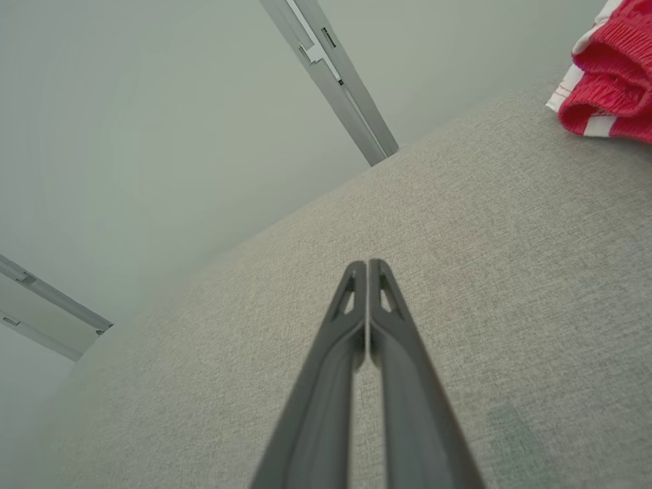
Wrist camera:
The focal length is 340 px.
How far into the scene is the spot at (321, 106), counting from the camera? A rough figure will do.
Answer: 66 cm
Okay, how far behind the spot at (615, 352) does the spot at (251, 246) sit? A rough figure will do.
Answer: 33 cm
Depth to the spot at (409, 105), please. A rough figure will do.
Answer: 65 cm
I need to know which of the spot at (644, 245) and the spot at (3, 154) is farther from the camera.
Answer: the spot at (3, 154)
